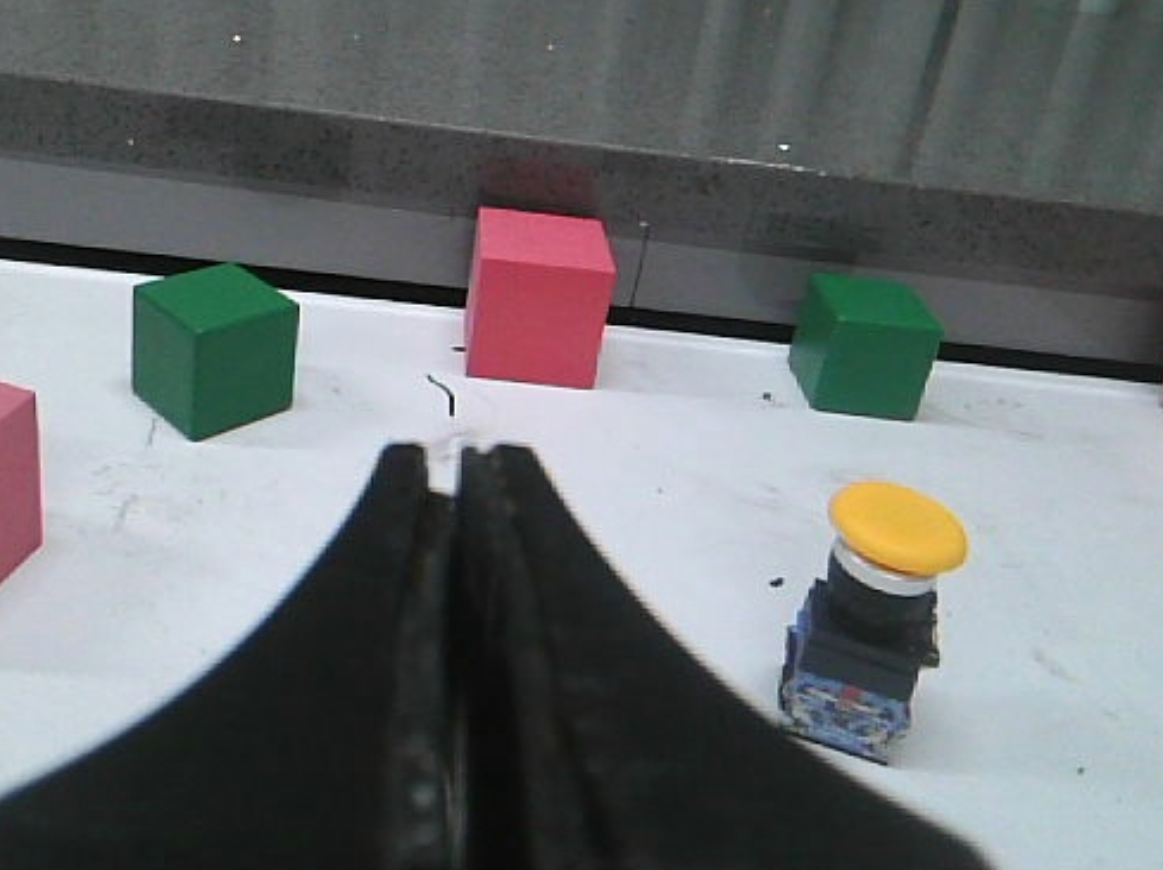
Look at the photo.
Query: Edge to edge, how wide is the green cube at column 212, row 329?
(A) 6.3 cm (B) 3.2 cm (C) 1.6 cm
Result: A
